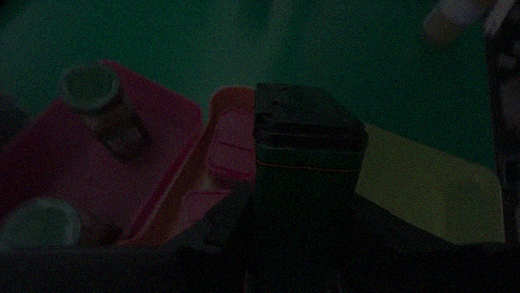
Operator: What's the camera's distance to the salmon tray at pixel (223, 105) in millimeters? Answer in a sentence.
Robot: The z-distance from the camera to the salmon tray at pixel (223, 105) is 270mm.
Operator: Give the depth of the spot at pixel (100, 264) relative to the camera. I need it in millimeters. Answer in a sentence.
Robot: The z-distance from the camera to the spot at pixel (100, 264) is 35mm.
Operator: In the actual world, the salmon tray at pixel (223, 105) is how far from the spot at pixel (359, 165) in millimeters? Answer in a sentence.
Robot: From the salmon tray at pixel (223, 105) to the spot at pixel (359, 165) it is 216mm.
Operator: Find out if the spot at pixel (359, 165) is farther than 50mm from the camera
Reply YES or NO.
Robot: YES
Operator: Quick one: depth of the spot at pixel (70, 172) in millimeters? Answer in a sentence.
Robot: Seen from the camera, the spot at pixel (70, 172) lies at a depth of 280mm.
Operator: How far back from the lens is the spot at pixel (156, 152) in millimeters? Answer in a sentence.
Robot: Looking through the camera, the spot at pixel (156, 152) is about 303mm away.
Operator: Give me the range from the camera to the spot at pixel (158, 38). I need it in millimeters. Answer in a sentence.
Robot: The z-distance from the camera to the spot at pixel (158, 38) is 372mm.
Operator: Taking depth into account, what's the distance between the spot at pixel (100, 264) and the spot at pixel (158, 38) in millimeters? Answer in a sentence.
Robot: The Euclidean distance from the spot at pixel (100, 264) to the spot at pixel (158, 38) measures 398mm.
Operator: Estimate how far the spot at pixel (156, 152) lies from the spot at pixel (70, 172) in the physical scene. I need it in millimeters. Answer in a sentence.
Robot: The distance separating the spot at pixel (70, 172) and the spot at pixel (156, 152) is roughly 90mm.
